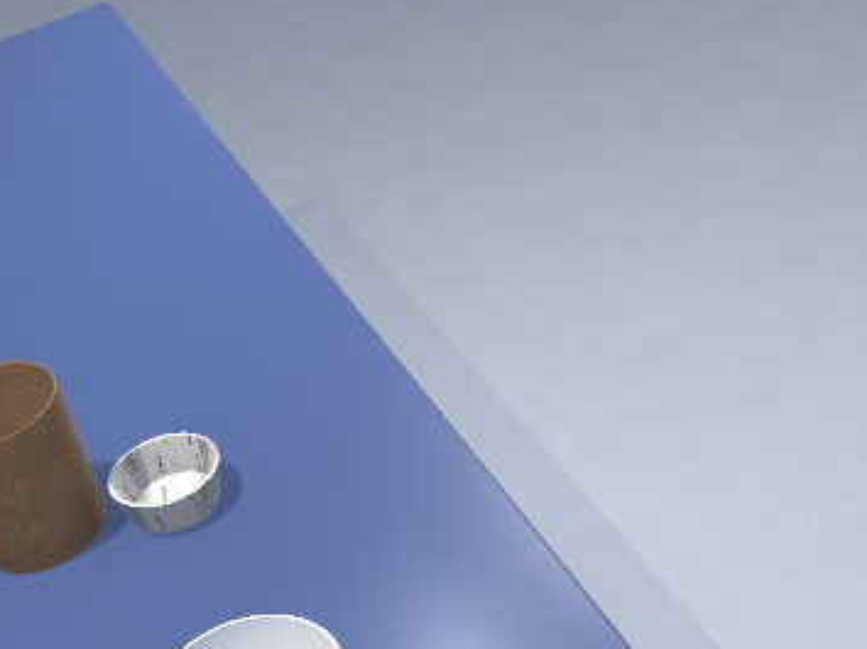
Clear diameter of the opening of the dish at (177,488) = 5.7 centimetres
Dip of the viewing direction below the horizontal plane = 33 deg
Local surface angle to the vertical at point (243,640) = 23 deg
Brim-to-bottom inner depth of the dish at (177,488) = 2.1 centimetres
